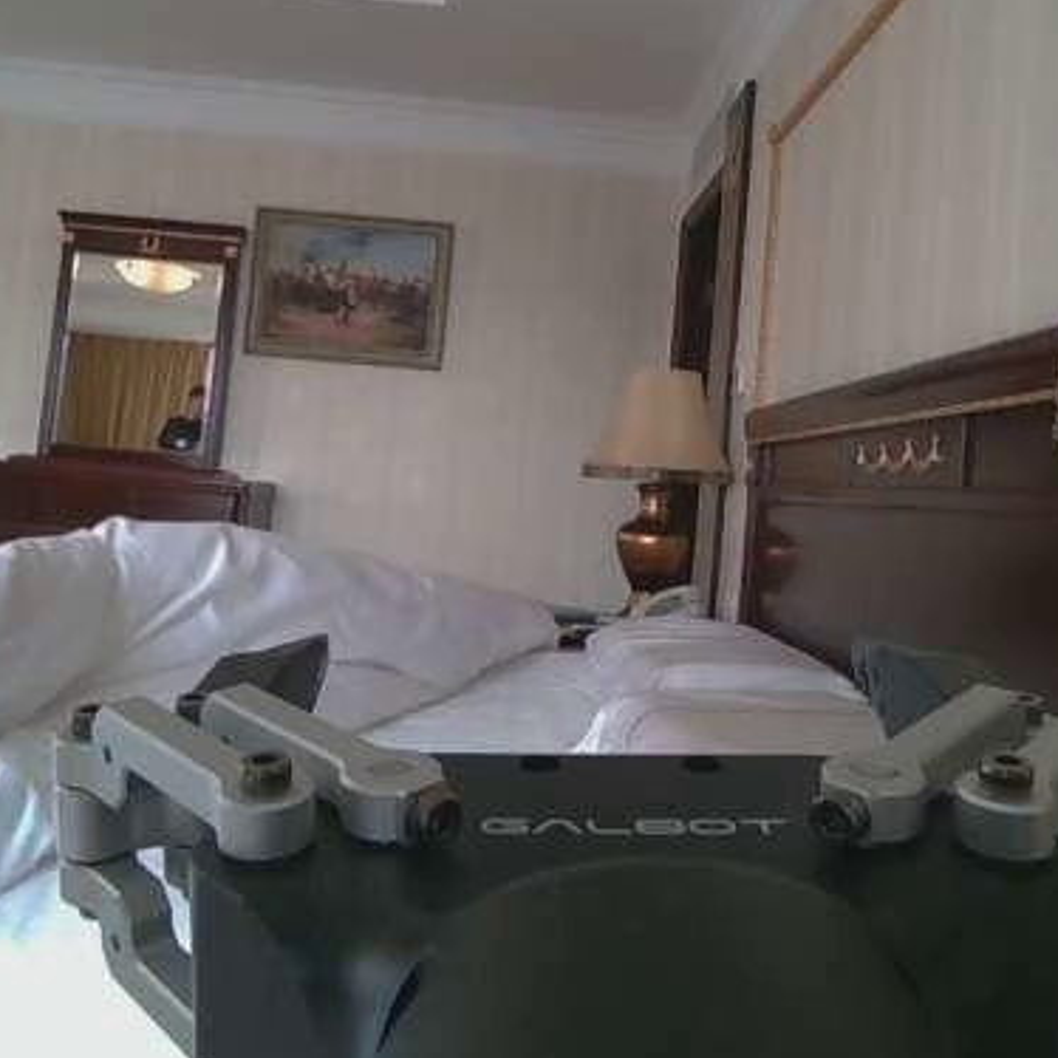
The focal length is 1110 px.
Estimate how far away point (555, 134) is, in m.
4.49
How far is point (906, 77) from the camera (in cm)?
202.5
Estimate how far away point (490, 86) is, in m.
4.23
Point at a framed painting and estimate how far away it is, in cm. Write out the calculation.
Pixel: (349, 289)
Edge pixels: (256, 281), (445, 296)
Apparent size = sqrt((445 - 256)^2 + (296 - 281)^2) = 190 px
Real size: about 74.8 cm
Depth = focal length * real size / apparent size = 1110 * 74.8 / 190 = 437.0 cm
